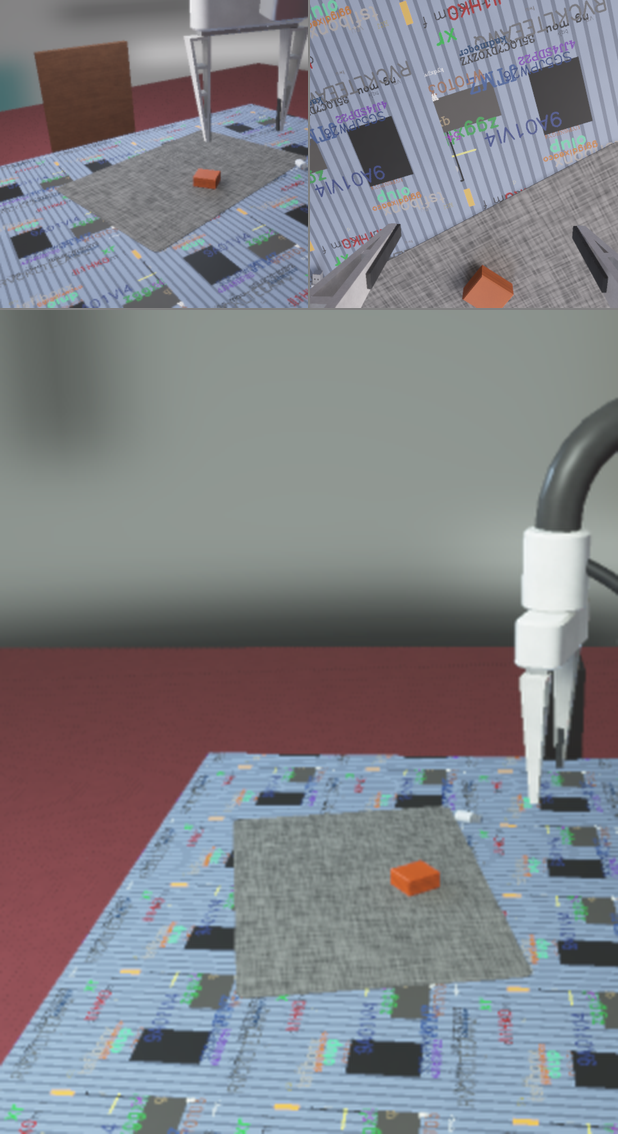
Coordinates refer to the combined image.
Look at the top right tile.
Prompt: How much distance separates the camera from pixel (553, 35)?
Response: 25.3 centimetres

Prompt: is the camera less than 14 centimetres away from the block at (487, 289)
Response: no

Prompt: How far back from the lens is pixel (414, 265)?
Response: 31.7 centimetres

Prompt: Work out which of pixel (367, 14) and pixel (339, 257) is closer to the camera.
Response: pixel (367, 14)

Prompt: Find the distance between pixel (588, 183) and the block at (487, 289).
Response: 14.4 centimetres

Prompt: What distance is pixel (588, 183) from the camera at?
Response: 28.1 centimetres

